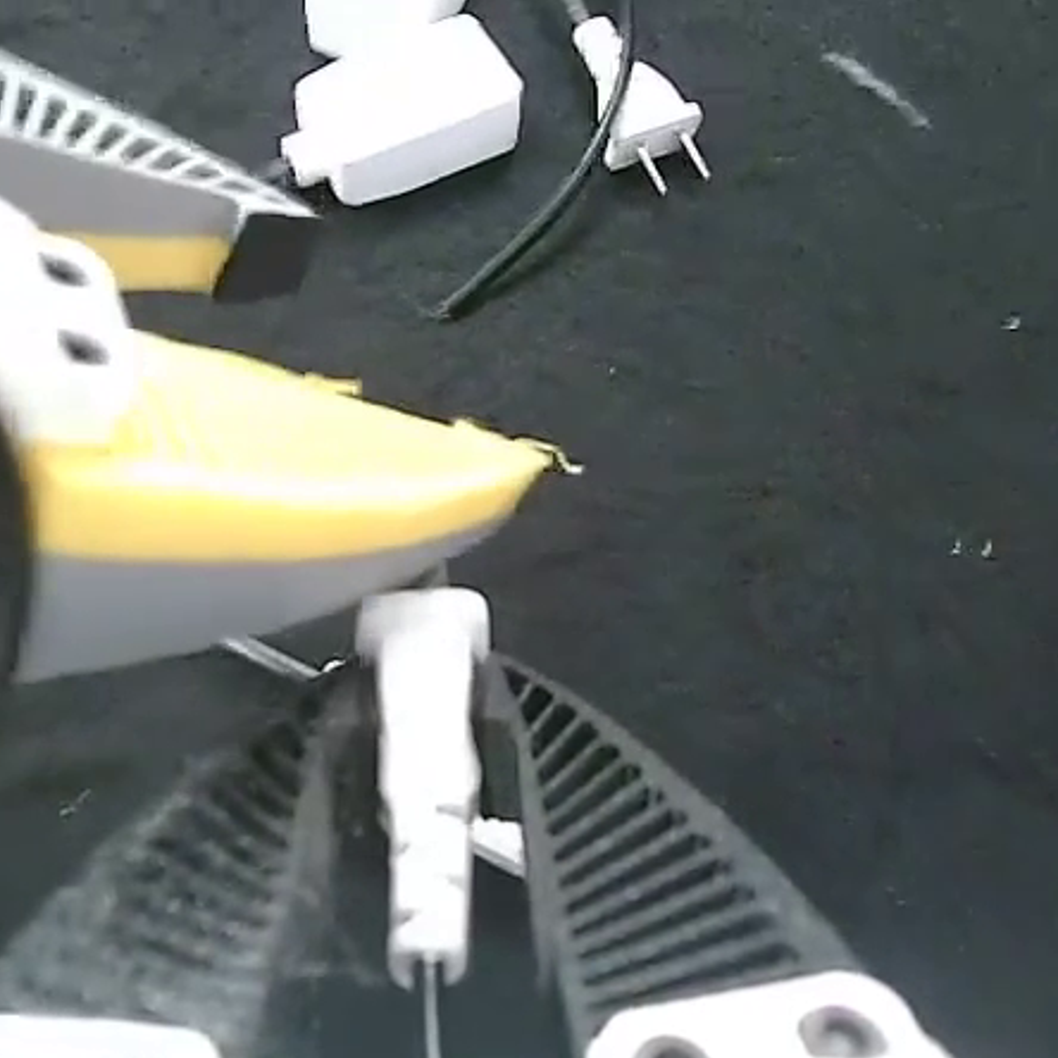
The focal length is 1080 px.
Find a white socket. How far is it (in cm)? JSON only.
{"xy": [422, 799], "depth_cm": 11.3}
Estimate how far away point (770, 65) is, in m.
0.29
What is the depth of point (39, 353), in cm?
7.5
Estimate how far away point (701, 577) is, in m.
0.23
